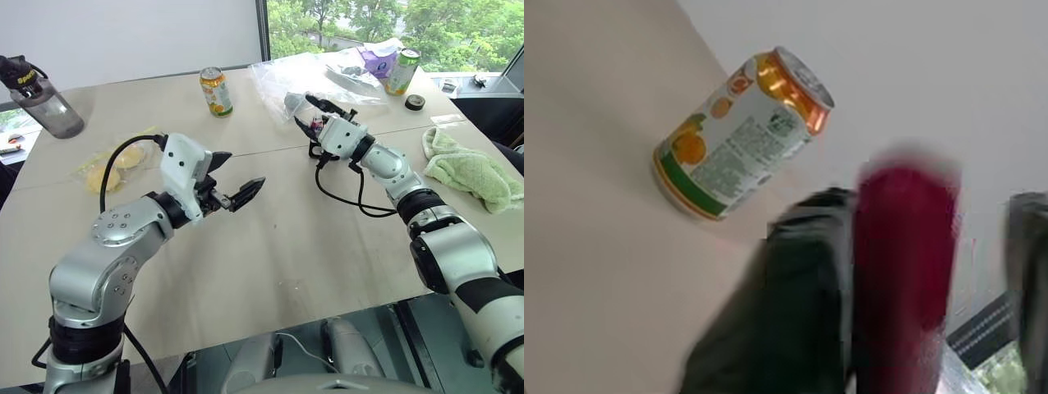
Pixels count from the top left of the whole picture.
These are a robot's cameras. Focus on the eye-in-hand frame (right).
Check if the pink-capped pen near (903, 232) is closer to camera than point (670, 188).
yep
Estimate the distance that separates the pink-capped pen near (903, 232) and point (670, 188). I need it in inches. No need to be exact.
Close to 12 inches.
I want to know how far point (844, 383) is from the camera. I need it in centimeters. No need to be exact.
Point (844, 383) sits about 8 centimeters away.
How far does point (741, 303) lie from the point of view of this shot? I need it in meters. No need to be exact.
Around 0.07 meters.
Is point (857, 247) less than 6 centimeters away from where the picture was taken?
nope
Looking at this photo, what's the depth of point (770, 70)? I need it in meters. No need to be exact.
The depth is 0.35 meters.
